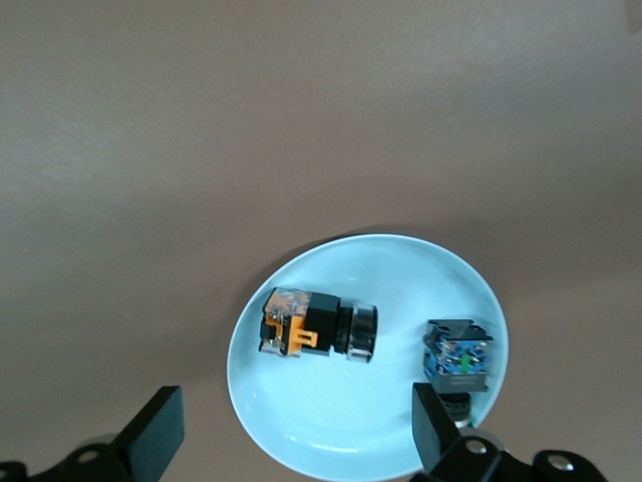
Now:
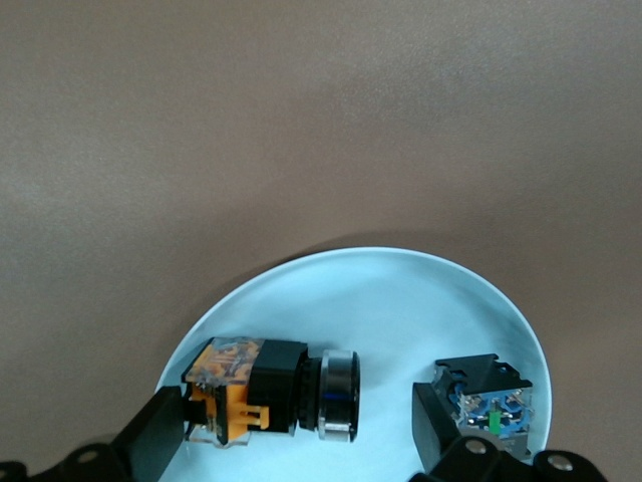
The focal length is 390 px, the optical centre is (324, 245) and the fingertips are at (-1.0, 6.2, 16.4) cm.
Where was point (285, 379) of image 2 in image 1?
[329, 317]
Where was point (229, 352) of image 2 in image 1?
[288, 298]
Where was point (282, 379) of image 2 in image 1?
[327, 316]
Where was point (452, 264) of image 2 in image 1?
[447, 251]
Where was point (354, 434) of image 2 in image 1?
[370, 358]
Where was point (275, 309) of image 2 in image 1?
[320, 272]
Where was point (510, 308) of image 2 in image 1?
[484, 288]
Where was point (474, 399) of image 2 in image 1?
[453, 344]
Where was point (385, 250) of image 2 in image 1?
[401, 237]
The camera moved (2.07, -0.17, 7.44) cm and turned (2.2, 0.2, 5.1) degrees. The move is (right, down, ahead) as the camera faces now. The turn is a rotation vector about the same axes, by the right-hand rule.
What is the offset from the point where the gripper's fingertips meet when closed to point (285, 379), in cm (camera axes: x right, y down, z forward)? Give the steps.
Match in image 1: (329, 317)
Lens distortion: small
With the camera's turn undone = (329, 317) rotated by (-2.2, -0.2, -5.1) degrees = (335, 332)
Shift in x = 335 - 285 = 50 px
Pixels from centre = 335 - 324 = 11 px
Depth = (focal length * move right - pixels from centre * move ahead) / shift = (390 * 2.07 - 11 * 7.44) / 50 = (807.3 - 81.84) / 50 = 725.46 / 50 = 14.5 cm
Right of the camera = (x - centre x) * depth / focal length = (285 - 324) * 14.5 / 390 = -1.4 cm
Down from the camera = (y - centre y) * depth / focal length = (379 - 245) * 14.5 / 390 = 5.0 cm
From the fingertips = (right, down, depth) - fingertips = (-1.4, 5.0, 14.5) - (-1.0, 6.2, 16.4) = (-0.4, -1.2, -1.9) cm
Is that point where the fingertips would close? maybe
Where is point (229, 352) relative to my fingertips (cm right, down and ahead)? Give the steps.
Match in image 1: (288, 298)
Lens distortion: small
With the camera's turn undone = (288, 298) rotated by (-2.2, -0.2, -5.1) degrees = (292, 316)
Shift in x = 292 - 229 = 63 px
Pixels from centre = 292 - 324 = -32 px
Depth = (focal length * move right - pixels from centre * move ahead) / shift = (390 * 2.07 - (-32) * 7.44) / 63 = (807.3 - (-238.08)) / 63 = 1045.38 / 63 = 16.6 cm
Right of the camera = (x - centre x) * depth / focal length = (229 - 324) * 16.6 / 390 = -4.0 cm
Down from the camera = (y - centre y) * depth / focal length = (352 - 245) * 16.6 / 390 = 4.6 cm
From the fingertips = (right, down, depth) - fingertips = (-4.0, 4.6, 16.6) - (-1.0, 6.2, 16.4) = (-3.0, -1.6, 0.2) cm
Is that point where the fingertips would close? maybe
